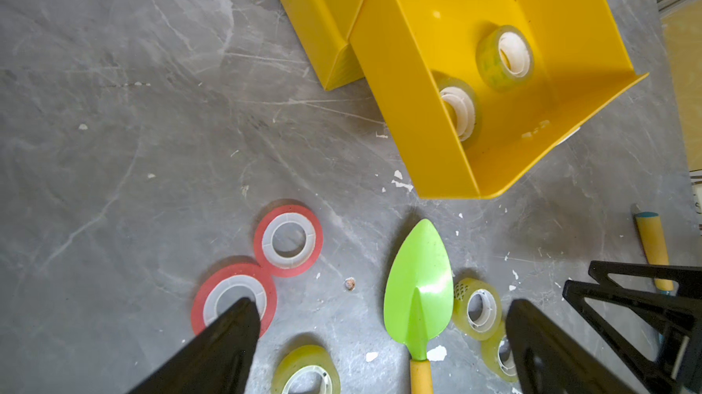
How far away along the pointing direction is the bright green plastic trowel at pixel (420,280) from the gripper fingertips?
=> ~111 mm
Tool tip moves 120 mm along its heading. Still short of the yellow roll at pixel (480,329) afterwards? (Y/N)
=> N
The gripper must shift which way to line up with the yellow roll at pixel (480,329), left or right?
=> right
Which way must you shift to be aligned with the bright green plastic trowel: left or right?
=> right
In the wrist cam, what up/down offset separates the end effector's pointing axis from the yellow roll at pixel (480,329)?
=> 153 mm down
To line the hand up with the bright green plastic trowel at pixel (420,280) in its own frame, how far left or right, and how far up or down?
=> 39 mm right, then 113 mm down
